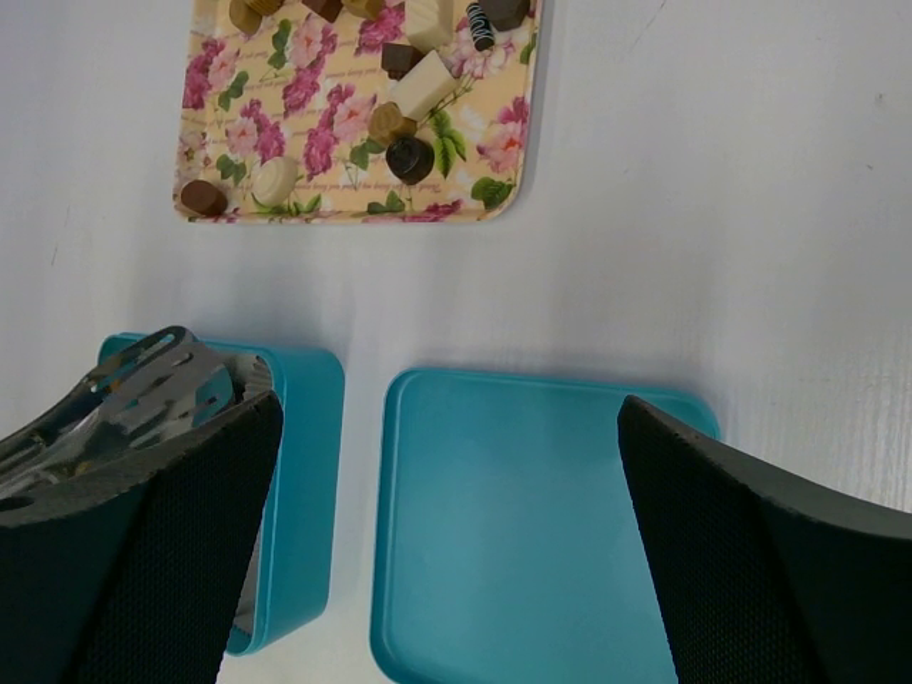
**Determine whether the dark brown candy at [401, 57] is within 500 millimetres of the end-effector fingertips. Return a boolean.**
True

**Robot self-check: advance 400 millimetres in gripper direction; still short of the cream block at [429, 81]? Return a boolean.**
False

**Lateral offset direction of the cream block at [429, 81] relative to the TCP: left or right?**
Left

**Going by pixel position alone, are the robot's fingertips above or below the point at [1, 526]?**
Above

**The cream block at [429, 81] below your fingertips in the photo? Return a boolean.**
False

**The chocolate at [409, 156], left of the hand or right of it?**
Left

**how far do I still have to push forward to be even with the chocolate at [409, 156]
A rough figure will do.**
211 millimetres

